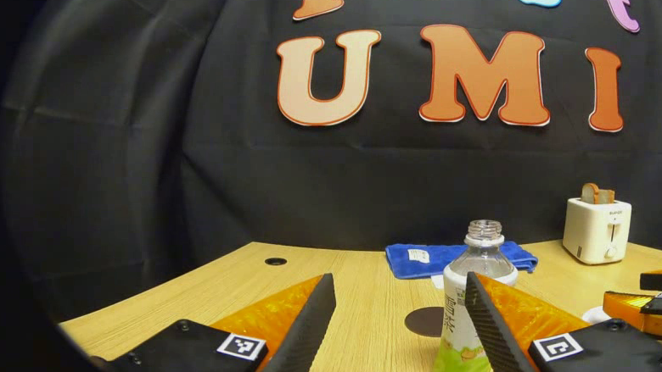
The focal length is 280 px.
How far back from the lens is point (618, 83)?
Looks like 411 mm.

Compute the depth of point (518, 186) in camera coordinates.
Estimated at 563 mm.

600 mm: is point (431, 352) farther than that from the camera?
Nope

